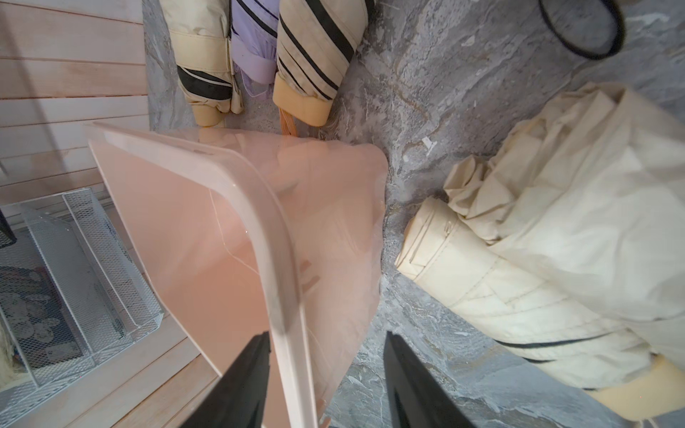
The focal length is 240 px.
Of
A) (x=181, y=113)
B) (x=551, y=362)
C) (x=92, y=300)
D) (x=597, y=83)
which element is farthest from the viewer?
(x=92, y=300)

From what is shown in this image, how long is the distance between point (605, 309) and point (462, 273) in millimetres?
59

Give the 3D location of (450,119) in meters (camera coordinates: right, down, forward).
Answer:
(0.082, -0.058, 0.162)

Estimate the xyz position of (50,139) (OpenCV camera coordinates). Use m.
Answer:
(-0.549, -0.131, 0.470)

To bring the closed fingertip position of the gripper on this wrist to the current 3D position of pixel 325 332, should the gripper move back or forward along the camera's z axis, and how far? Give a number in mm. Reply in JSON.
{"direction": "forward", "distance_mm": 42}

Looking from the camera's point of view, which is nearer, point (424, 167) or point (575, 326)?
point (575, 326)

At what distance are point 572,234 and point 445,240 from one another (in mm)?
61

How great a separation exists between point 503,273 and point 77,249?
0.77 metres

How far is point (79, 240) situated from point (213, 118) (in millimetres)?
516

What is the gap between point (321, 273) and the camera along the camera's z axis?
0.12 metres

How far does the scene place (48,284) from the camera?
486mm

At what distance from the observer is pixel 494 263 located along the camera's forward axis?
0.14 meters

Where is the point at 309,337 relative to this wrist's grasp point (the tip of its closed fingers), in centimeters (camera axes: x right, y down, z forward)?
(-1.0, 0.8, 2.4)

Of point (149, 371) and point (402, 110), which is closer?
point (402, 110)

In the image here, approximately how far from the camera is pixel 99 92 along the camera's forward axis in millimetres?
462

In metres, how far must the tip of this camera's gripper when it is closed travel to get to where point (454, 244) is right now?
0.10

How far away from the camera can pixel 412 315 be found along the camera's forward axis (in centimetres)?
24.6

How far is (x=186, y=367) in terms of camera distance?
1.826 ft

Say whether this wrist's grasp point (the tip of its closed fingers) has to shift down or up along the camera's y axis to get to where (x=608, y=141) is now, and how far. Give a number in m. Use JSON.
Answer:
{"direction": "up", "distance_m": 0.074}

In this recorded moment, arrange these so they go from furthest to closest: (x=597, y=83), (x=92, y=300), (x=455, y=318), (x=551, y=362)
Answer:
1. (x=92, y=300)
2. (x=455, y=318)
3. (x=551, y=362)
4. (x=597, y=83)

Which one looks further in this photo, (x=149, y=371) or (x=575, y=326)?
(x=149, y=371)

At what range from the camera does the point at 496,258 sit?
13.9 centimetres

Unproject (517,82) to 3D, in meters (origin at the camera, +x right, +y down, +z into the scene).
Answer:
(0.107, -0.068, 0.135)

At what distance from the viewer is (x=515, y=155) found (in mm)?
102

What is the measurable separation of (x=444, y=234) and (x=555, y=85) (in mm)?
92

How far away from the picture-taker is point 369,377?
0.33 m

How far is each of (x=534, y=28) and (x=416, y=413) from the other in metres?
0.17
